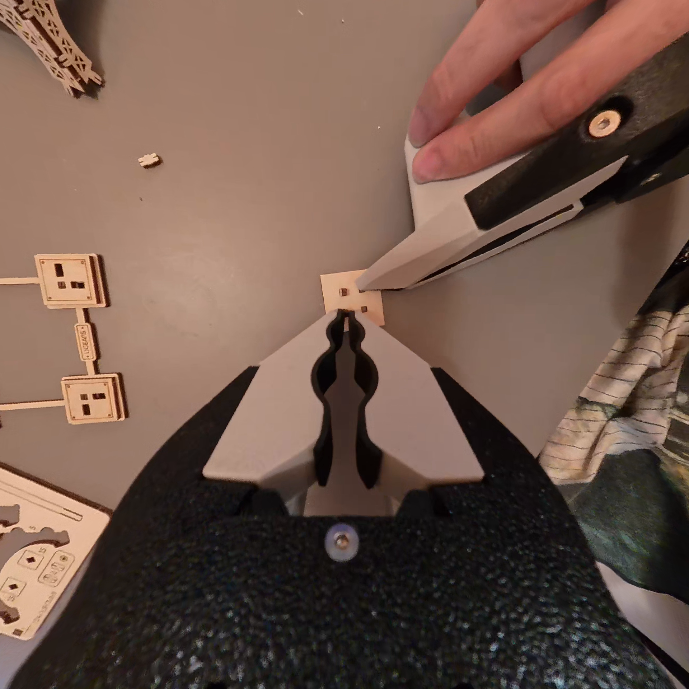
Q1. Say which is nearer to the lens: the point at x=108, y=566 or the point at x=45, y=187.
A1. The point at x=108, y=566 is in front.

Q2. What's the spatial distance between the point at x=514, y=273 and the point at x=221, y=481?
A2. roughly 7.1 in

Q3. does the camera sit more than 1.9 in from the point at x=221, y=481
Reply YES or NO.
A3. YES

